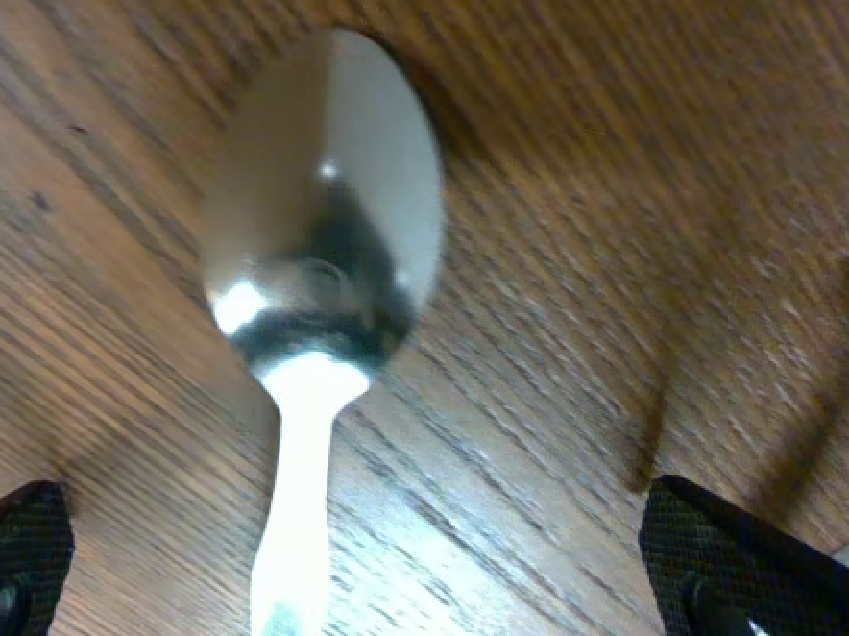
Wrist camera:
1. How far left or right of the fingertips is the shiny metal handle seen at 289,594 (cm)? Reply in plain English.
For the fingers to line up with the shiny metal handle seen at 289,594, the hand should shift 1.1 centimeters left.
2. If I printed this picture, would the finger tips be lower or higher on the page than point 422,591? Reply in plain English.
The finger tips are higher in the picture.
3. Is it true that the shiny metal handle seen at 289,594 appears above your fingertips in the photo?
No.
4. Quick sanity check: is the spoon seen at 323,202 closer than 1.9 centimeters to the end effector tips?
No.
